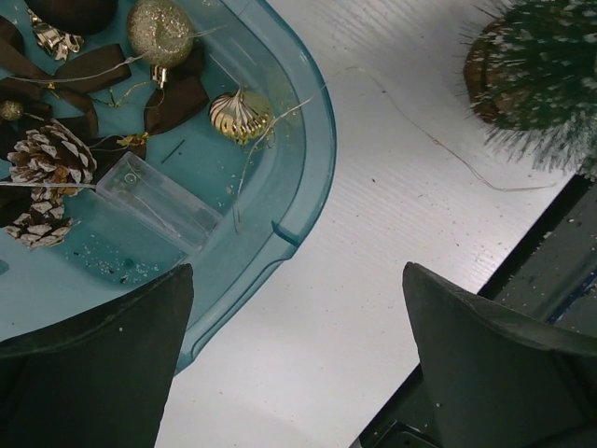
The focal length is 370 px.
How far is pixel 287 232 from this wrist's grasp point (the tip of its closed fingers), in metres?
0.046

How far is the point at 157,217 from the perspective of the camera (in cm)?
23.4

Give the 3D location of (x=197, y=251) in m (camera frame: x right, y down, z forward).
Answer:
(-0.070, 0.016, 0.243)

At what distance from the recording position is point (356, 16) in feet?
0.781

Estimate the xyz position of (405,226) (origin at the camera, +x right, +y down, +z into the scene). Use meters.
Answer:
(0.081, 0.000, 0.283)

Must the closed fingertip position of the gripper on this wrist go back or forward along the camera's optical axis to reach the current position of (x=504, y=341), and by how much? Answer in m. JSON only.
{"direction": "back", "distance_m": 0.074}

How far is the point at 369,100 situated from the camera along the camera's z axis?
0.254m

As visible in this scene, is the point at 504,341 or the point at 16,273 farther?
the point at 16,273

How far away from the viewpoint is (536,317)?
31.2cm

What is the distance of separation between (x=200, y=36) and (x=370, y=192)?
0.156 meters

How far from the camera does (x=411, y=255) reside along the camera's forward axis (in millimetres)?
291

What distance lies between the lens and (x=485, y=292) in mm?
305

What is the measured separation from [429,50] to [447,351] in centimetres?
21.6

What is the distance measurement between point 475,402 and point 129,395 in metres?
0.087

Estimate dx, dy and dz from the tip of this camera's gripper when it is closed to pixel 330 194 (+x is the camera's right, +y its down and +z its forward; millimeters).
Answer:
(23, -42, 123)

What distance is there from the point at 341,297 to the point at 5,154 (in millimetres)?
254

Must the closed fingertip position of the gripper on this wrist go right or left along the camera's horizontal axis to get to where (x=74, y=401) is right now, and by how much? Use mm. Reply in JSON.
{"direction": "left", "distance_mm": 43}

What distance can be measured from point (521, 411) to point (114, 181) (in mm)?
235

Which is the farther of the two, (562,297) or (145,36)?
(562,297)

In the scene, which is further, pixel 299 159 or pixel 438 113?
pixel 438 113

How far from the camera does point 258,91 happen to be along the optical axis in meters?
0.240

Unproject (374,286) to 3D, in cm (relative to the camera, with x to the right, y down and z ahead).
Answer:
(5.9, 4.8, 29.7)

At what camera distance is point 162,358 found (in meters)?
0.116

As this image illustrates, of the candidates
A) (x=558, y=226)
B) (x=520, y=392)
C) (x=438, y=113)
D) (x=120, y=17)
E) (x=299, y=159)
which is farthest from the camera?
(x=558, y=226)

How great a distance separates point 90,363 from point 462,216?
10.68 inches

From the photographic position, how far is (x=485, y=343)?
8.3 cm

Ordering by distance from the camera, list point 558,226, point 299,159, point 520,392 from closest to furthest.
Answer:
point 520,392 → point 299,159 → point 558,226
